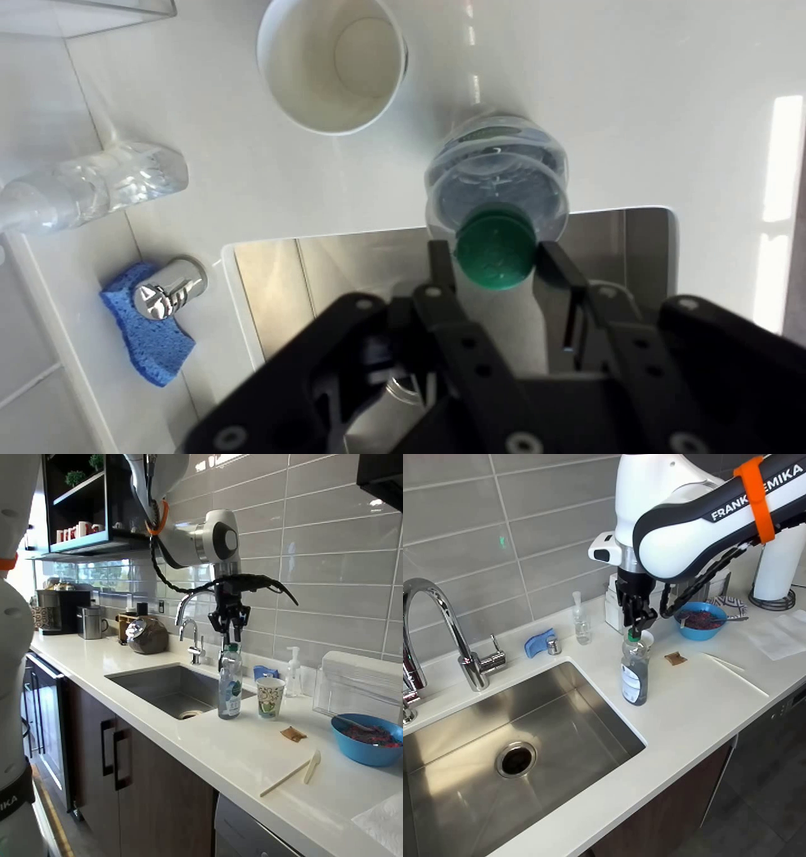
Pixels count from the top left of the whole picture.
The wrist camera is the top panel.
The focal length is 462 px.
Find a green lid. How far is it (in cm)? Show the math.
Pixel: (496, 252)
Opposite edges: (491, 289), (498, 209)
Apparent size = √((498 - 491)² + (289 - 209)²) = 80 px
Actual size ≈ 3.1 cm
Distance = focal length × actual size / apparent size = 462 × 3.1 / 80 = 17.9 cm
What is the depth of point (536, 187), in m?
0.206
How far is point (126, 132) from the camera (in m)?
0.430
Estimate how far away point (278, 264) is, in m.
0.598
